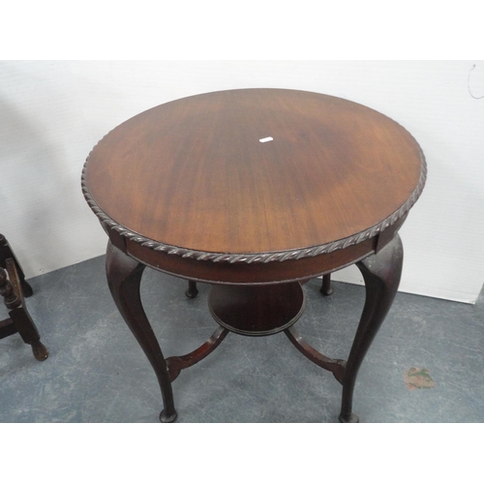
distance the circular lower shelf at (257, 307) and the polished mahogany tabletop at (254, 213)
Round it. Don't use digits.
Fifty-six centimetres
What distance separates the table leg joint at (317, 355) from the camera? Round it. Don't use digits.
One hundred seventy-one centimetres
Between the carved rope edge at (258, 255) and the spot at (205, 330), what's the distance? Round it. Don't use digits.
Eighty-four centimetres
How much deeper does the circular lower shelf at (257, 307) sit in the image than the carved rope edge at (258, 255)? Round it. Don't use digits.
Fifty-eight centimetres
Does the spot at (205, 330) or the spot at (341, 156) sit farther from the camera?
The spot at (205, 330)
